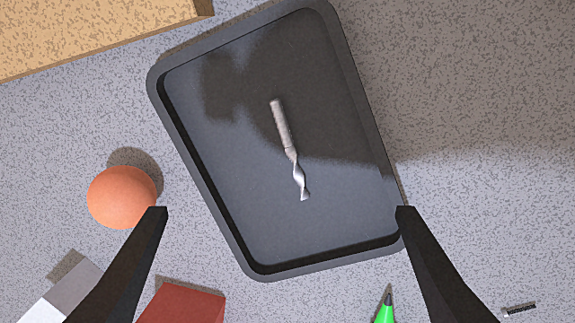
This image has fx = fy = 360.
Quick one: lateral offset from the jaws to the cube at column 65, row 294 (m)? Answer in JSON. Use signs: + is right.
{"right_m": -0.151}

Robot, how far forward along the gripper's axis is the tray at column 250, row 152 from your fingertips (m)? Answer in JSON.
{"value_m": 0.069}

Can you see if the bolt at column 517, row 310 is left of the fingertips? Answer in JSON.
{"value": false}

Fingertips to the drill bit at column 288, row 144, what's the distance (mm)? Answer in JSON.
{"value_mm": 61}

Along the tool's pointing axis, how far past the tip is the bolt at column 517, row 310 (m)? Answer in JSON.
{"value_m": 0.021}

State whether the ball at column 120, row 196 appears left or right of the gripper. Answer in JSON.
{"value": "left"}

